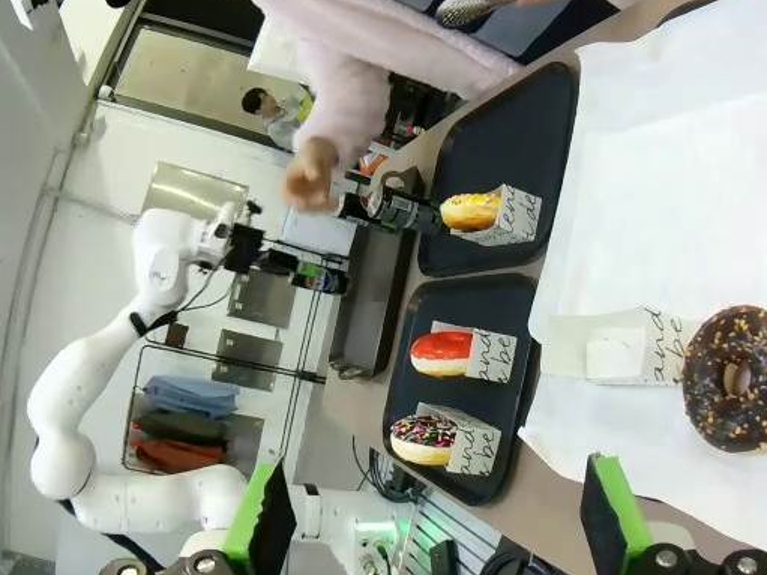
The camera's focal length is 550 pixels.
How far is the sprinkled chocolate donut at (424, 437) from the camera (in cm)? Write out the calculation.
True span ≈ 5.0 cm
Edge pixels: (423, 416), (423, 464)
Apparent span = 464 - 416 = 48 px
Depth = focal length × true span / apparent span = 550 × 5.0 / 48 = 57.3 cm
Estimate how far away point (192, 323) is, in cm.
385.1
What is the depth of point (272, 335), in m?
4.046
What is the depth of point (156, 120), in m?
3.817
